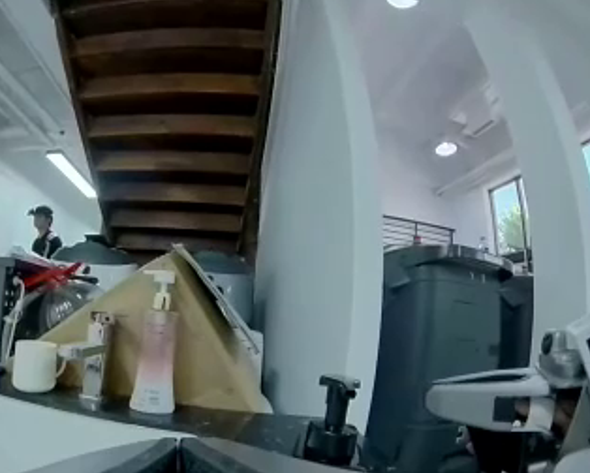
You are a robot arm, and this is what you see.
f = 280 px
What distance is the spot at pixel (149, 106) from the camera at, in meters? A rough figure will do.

Around 1.69 meters.

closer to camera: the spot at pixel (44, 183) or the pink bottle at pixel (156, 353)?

It's the pink bottle at pixel (156, 353).

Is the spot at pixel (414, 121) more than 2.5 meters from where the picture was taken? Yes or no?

Yes

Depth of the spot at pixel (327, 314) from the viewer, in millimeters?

It's roughly 981 millimeters from the lens.

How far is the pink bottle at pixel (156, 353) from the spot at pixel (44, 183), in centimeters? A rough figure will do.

Estimated: 363 centimeters.

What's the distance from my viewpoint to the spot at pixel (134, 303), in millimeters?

Estimated at 447 millimeters.

